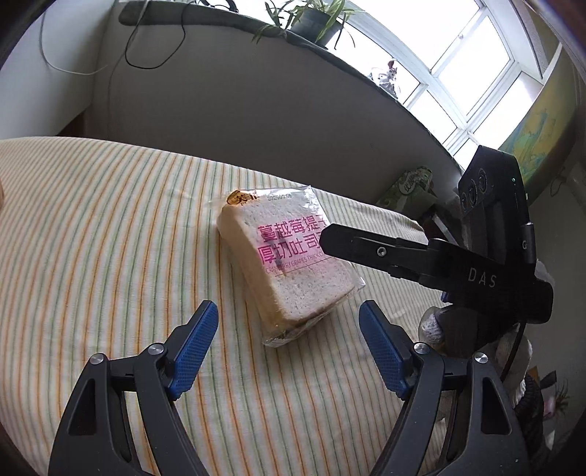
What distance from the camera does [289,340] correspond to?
0.14 m

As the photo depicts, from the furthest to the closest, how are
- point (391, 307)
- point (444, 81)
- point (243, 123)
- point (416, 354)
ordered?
1. point (444, 81)
2. point (243, 123)
3. point (391, 307)
4. point (416, 354)

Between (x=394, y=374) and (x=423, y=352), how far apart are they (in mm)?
15

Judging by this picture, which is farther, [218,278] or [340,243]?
[218,278]

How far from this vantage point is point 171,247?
0.493 feet

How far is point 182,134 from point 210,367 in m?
0.59

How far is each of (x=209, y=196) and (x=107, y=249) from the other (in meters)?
0.10

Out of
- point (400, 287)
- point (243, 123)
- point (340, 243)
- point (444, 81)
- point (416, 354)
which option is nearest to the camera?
point (416, 354)

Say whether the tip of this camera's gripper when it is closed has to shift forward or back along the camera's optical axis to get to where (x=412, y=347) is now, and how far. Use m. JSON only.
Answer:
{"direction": "back", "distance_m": 0.058}

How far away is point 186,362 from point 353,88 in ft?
2.21

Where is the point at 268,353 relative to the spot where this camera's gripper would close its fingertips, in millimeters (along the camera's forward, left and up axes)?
(9, 13, -40)

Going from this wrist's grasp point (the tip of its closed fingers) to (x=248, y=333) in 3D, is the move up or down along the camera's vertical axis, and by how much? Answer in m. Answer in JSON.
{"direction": "down", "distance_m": 0.026}

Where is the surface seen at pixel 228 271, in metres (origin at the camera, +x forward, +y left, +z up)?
(0.163, 0.044, -0.021)

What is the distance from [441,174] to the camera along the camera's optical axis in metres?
0.81

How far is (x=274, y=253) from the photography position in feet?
0.50

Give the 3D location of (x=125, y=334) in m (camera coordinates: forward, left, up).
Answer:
(0.100, 0.097, -0.054)

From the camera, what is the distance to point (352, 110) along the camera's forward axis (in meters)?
0.55

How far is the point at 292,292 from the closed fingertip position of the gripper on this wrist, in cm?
1.4

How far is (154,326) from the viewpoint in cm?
11.3

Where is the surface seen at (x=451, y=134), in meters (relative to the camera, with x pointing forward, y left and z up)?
(1.442, -1.454, 0.970)

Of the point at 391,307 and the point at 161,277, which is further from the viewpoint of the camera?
the point at 391,307

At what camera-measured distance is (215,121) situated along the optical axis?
0.51 m

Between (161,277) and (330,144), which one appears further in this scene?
(330,144)

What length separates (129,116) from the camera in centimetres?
41.3

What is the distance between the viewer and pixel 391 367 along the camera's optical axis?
71mm

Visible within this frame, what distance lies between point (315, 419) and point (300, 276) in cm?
10.5

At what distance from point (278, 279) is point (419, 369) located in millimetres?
101
